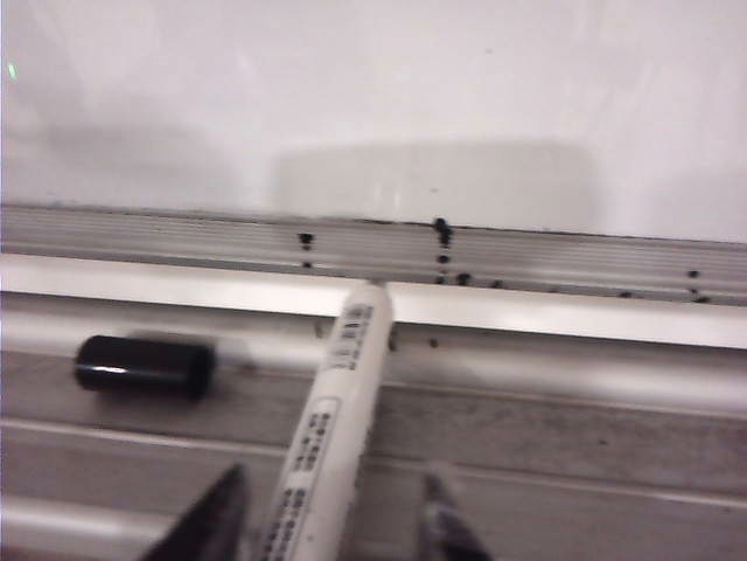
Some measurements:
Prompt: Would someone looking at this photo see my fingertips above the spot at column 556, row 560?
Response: yes

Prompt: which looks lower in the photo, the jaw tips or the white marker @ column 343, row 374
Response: the jaw tips

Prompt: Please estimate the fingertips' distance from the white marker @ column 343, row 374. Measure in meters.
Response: ~0.028 m

